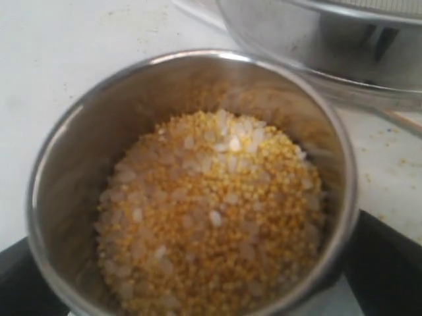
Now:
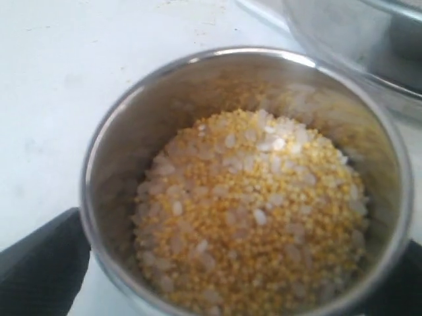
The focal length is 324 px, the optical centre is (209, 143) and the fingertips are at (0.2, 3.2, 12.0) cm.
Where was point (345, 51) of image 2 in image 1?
[276, 48]
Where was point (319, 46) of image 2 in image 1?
[252, 44]
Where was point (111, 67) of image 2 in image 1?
[54, 84]
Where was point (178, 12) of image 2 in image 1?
[121, 21]
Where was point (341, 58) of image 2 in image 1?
[275, 56]
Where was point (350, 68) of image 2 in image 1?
[287, 64]
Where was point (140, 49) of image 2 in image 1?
[83, 63]
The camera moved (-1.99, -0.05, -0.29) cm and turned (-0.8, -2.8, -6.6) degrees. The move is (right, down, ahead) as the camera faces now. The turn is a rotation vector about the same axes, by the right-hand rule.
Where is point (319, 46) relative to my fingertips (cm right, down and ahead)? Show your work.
Same point in image 1: (252, 44)
Lens distortion: small
Corrected for the turn = (252, 44) rotated by (0.8, 2.8, 6.6) degrees = (280, 45)
Parallax in x = 280 − 319 = -39 px
Pixels from centre = 280 − 209 = 71 px
Depth = (focal length × move right − pixels from centre × move ahead) / parallax = (324 × (-1.99) − 71 × (-0.29)) / (-39) = (-644.76 − (-20.59)) / (-39) = -624.17 / (-39) = 16.0 cm
Right of the camera = (x − centre x) × depth / focal length = (319 − 209) × 16.0 / 324 = 5.4 cm
Down from the camera = (y − centre y) × depth / focal length = (46 − 143) × 16.0 / 324 = -4.8 cm
Offset = (right, down, depth) − fingertips = (5.4, -4.8, 16.0) − (0.2, 3.2, 12.0) = (5.2, -8.0, 4.0) cm
Between the fingers? no
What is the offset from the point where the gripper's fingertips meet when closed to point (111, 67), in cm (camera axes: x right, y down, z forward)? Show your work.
Same point in image 1: (54, 84)
Lens distortion: small
Corrected for the turn = (54, 84) rotated by (0.8, 2.8, 6.6) degrees = (80, 64)
Parallax in x = 80 − 111 = -31 px
Pixels from centre = 80 − 209 = -129 px
Depth = (focal length × move right − pixels from centre × move ahead) / parallax = (324 × (-1.99) − (-129) × (-0.29)) / (-31) = (-644.76 − 37.41) / (-31) = -682.17 / (-31) = 22.0 cm
Right of the camera = (x − centre x) × depth / focal length = (111 − 209) × 22.0 / 324 = -6.7 cm
Down from the camera = (y − centre y) × depth / focal length = (67 − 143) × 22.0 / 324 = -5.2 cm
Offset = (right, down, depth) − fingertips = (-6.7, -5.2, 22.0) − (0.2, 3.2, 12.0) = (-6.9, -8.4, 10.0) cm
Between the fingers? no
